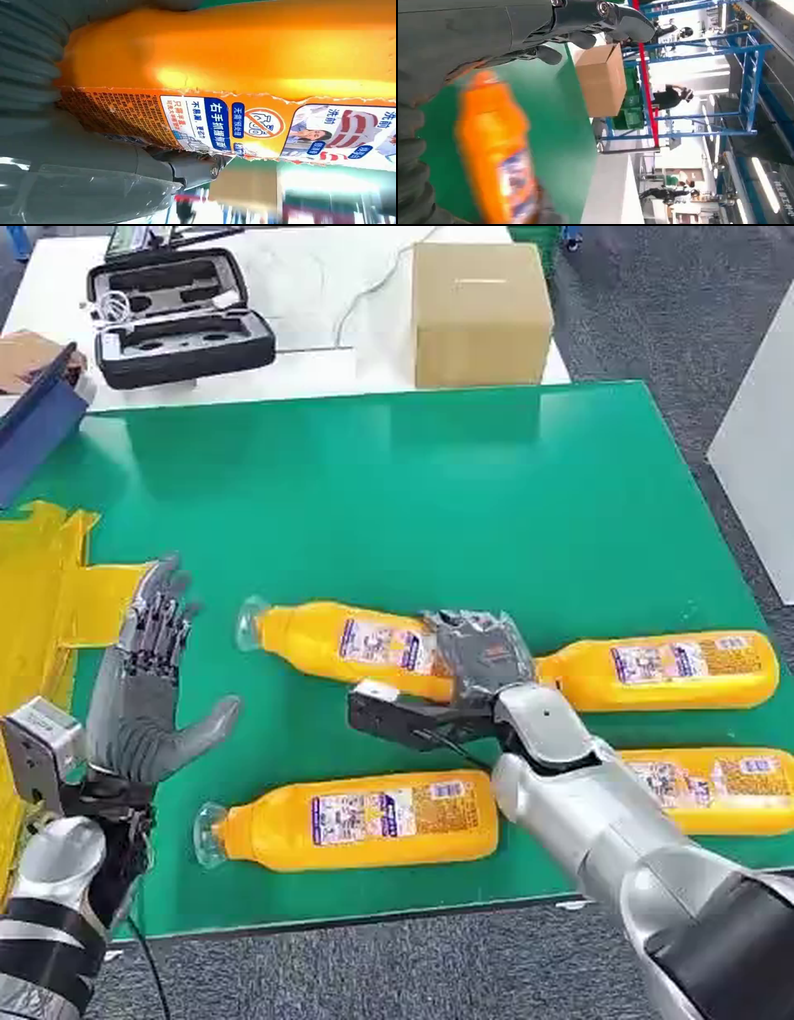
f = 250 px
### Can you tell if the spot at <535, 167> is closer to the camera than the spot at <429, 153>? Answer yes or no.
No.

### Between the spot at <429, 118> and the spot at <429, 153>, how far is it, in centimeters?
4.6 cm.

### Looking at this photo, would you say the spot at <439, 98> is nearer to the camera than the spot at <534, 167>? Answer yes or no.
Yes.

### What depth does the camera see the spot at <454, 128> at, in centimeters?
35.2 cm.

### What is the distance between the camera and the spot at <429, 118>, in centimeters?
31.8 cm.

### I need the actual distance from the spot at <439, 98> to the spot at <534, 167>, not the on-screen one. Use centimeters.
27.5 cm.

